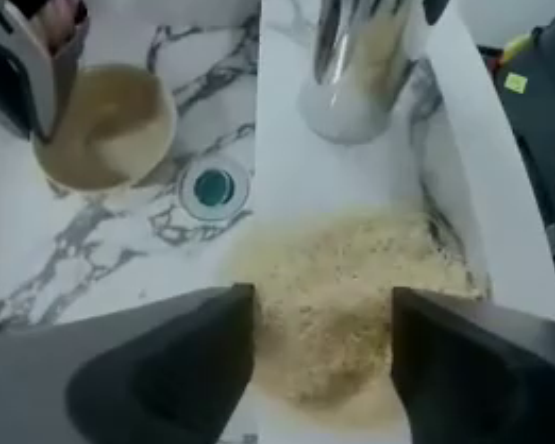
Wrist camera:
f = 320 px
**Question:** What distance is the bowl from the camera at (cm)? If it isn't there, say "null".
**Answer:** about 28.5 cm

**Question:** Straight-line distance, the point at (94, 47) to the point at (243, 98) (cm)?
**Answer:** about 19.9 cm

